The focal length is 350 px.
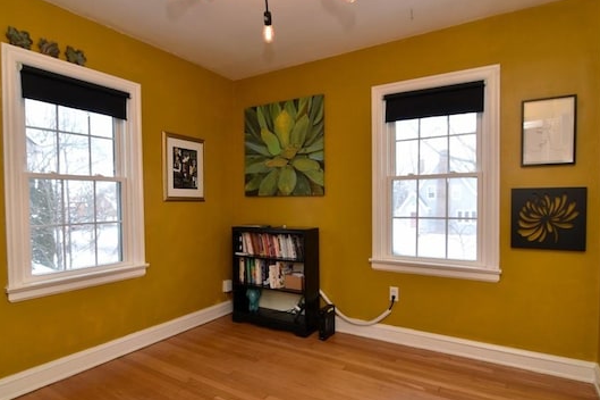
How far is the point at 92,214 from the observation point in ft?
8.69

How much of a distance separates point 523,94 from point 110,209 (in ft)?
10.7

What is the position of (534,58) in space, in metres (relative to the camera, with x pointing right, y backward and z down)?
(1.66, -2.57, -1.00)

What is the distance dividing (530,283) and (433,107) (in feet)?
4.90

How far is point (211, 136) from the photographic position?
3677 millimetres

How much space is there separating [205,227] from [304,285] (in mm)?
1195

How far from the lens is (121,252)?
2849 mm

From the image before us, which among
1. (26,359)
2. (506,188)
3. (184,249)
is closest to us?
(26,359)

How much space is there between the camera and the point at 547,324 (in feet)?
8.21

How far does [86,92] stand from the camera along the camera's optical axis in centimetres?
252

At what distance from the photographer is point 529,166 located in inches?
100

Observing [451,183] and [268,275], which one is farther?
[268,275]

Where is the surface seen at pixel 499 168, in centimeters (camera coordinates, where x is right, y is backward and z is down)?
(146, -263, -23)

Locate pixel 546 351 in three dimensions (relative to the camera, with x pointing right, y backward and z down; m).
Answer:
(1.74, -2.50, 1.07)

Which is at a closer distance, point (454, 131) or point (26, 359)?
point (26, 359)

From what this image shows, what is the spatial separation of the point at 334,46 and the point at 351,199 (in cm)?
137

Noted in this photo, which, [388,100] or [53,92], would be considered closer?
[53,92]

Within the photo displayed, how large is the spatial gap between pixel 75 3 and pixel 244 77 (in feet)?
5.75

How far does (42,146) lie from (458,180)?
308 cm

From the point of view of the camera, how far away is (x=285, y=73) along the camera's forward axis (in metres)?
3.63

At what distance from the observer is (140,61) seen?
116 inches

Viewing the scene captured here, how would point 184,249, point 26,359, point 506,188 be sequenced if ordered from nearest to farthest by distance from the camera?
point 26,359
point 506,188
point 184,249

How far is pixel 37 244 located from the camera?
7.52 ft
